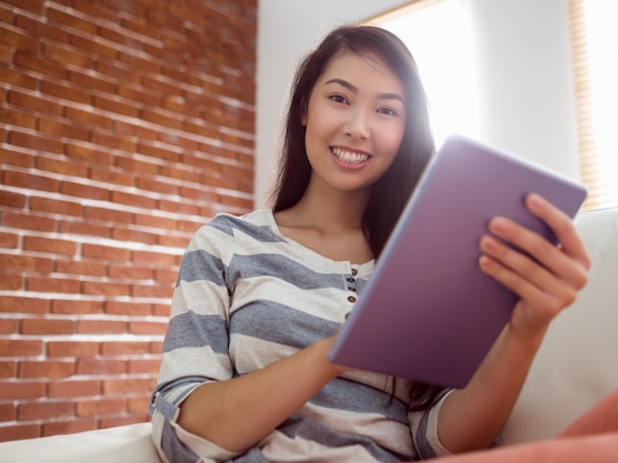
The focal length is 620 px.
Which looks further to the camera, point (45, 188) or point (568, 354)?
point (45, 188)

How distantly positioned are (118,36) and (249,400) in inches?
95.6

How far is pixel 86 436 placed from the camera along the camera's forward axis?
906mm

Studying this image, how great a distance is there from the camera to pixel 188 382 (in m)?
0.81

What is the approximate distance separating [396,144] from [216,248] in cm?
34

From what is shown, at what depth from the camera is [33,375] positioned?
2336 millimetres

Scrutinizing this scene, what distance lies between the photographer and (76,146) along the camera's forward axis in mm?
2555

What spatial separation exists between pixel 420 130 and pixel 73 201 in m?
1.86

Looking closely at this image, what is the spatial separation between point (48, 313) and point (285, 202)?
63.5 inches

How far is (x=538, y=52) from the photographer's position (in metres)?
2.47

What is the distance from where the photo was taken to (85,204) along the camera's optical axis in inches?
100

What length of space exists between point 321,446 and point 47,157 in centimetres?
205

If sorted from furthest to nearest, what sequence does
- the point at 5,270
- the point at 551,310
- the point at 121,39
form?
the point at 121,39 > the point at 5,270 > the point at 551,310

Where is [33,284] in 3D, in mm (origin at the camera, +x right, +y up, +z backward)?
(-1052, -204, -2359)

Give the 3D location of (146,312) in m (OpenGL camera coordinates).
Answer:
(-0.71, -0.36, -2.71)

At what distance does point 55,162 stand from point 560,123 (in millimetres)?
2001

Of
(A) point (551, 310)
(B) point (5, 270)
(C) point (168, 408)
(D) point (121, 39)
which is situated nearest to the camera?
(A) point (551, 310)

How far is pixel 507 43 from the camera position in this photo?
8.40 ft

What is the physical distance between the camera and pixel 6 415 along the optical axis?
7.38 feet

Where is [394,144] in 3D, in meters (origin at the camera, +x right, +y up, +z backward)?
(0.14, 0.14, -1.01)

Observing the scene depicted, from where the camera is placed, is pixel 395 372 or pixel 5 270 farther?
pixel 5 270

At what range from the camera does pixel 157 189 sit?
2.83 meters

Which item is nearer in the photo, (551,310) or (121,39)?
(551,310)
